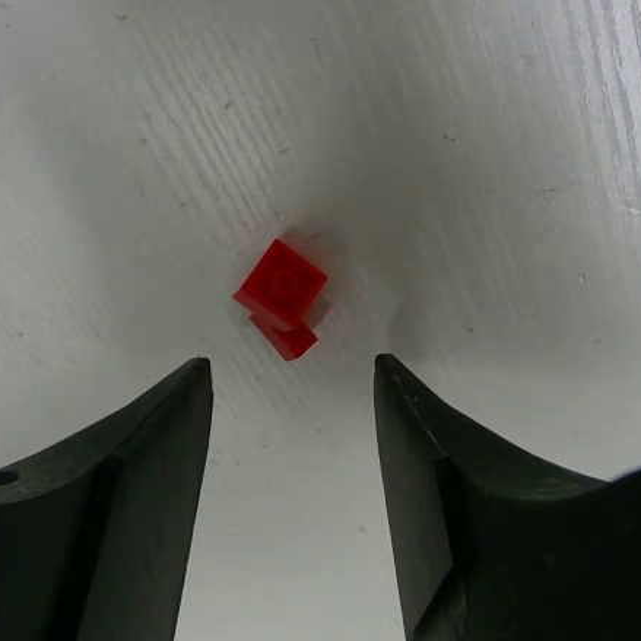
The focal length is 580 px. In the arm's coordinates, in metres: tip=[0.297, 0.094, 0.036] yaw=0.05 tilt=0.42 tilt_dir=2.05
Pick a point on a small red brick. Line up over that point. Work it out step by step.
Small red brick: at (281, 288)
Where the gripper would land: (296, 357)
Error right in the image ≈ -0.003 m
Error up in the image ≈ 0.021 m
Image right, in the arm's axes = (cos(yaw), sin(yaw)) = (cos(0.05), sin(0.05)) = (0.999, 0.050)
Image up, in the arm's axes = (-sin(yaw), cos(yaw)) = (-0.050, 0.999)
Move = error right × image right + error up × image up = -0.003 × (0.999, 0.050) + 0.021 × (-0.050, 0.999) = (-0.004, 0.021) m
Target = tip + move = (0.297, 0.094) + (-0.004, 0.021) = (0.293, 0.115) m
Distance to move = √((-0.004)² + 0.021²) = 0.021 m
Lined up to begin with (within 0.02 m)? 0.021 ≥ 0.02, so no
